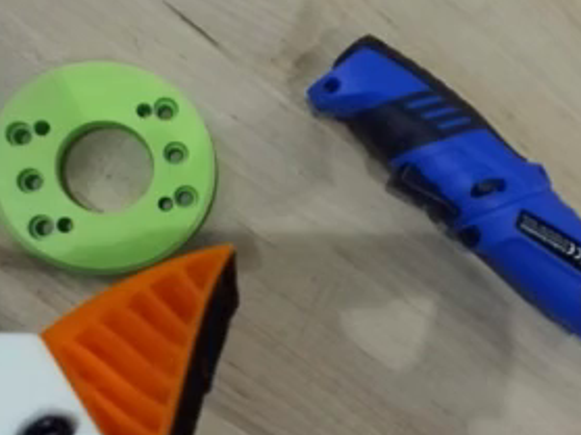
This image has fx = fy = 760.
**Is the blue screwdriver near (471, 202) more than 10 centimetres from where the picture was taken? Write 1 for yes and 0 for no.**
1

